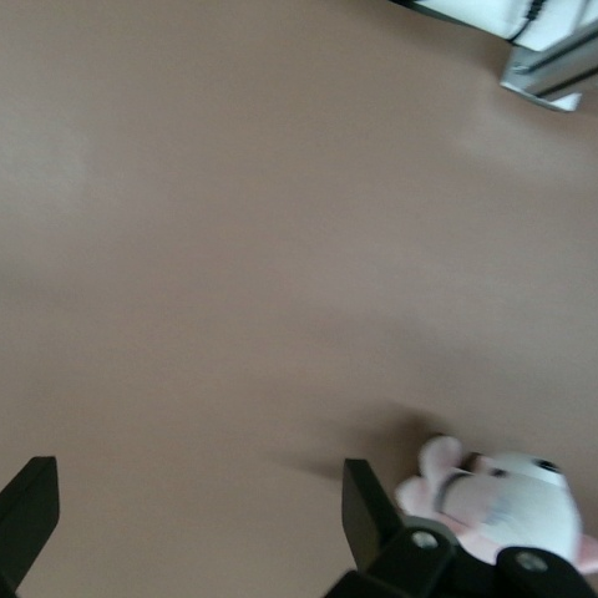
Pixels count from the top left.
### to point at the pink toy at column 513, row 501 how must the gripper move in left right and up down
The horizontal and vertical correction to target the pink toy at column 513, row 501 is 24.1 cm to the right and 11.8 cm down.

### What depth would a depth sensor at the camera report for the pink toy at column 513, row 501?
The pink toy at column 513, row 501 appears at a camera distance of 39.1 cm.

